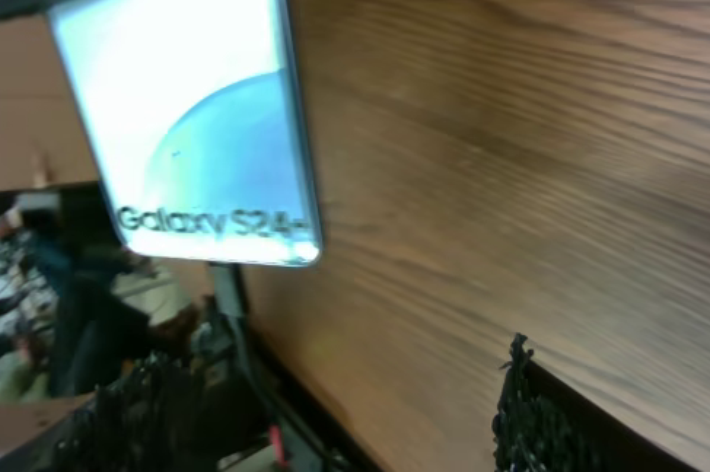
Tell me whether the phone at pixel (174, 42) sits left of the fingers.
yes
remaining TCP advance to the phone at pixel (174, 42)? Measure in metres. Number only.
0.059
